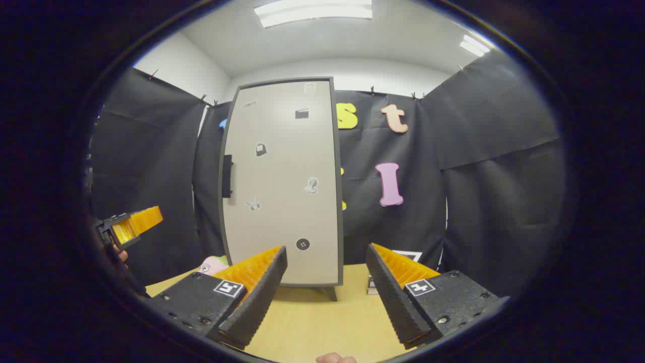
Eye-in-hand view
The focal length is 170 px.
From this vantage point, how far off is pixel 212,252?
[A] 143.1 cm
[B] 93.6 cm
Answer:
B
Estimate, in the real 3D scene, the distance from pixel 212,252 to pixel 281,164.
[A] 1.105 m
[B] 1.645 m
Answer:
A
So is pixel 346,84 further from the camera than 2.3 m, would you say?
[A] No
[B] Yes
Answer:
A
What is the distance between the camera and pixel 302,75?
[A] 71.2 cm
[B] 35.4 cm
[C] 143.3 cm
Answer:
C
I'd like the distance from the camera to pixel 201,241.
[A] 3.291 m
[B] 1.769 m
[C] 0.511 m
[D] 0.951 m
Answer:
D
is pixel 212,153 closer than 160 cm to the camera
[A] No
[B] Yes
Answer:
B
